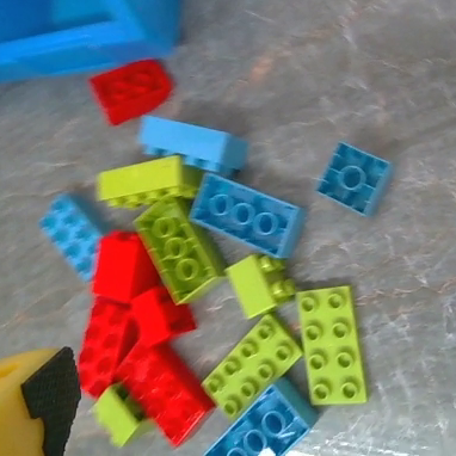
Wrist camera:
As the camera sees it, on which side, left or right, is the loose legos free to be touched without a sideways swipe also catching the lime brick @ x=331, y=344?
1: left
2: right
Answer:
1
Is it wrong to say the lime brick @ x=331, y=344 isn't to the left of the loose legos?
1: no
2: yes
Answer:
1
